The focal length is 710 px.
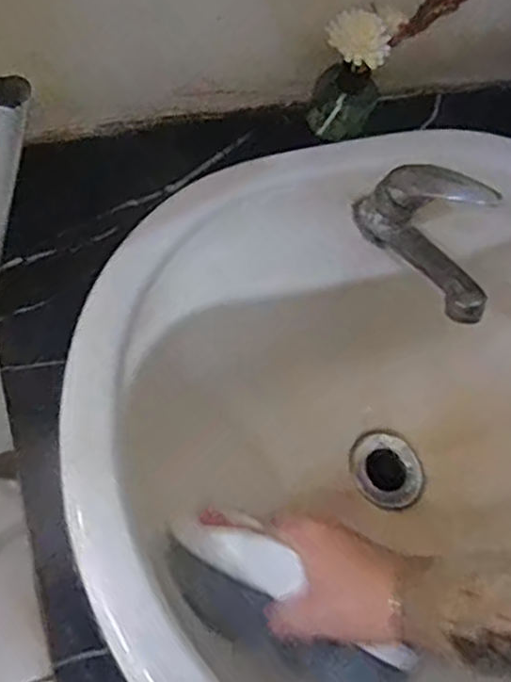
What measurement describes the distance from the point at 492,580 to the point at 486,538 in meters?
0.202

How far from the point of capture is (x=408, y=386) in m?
0.650

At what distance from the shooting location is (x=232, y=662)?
0.471m

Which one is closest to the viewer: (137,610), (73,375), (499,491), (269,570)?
(137,610)

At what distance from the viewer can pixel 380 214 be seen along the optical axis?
520 mm

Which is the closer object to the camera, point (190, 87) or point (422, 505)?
point (190, 87)

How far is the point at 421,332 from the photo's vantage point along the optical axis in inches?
25.45

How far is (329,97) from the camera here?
565 mm

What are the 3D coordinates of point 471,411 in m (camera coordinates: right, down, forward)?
(0.182, 0.054, 0.643)

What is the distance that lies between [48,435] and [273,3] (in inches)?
12.83

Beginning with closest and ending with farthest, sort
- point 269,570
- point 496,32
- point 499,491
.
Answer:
1. point 269,570
2. point 496,32
3. point 499,491

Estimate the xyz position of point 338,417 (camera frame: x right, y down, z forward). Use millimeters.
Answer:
(70, 61, 644)

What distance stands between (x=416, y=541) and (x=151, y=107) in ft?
1.340

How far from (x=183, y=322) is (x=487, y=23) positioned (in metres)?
0.355

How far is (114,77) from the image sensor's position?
501mm

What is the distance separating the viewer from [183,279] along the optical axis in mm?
493

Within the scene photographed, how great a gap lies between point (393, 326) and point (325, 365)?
2.76 inches

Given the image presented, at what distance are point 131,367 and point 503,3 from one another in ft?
1.333

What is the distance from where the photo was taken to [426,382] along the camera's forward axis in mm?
649

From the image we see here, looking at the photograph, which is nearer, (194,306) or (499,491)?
(194,306)

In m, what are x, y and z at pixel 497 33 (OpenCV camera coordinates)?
(0.202, -0.255, 0.566)

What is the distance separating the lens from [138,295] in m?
0.470

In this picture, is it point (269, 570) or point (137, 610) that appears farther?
point (269, 570)
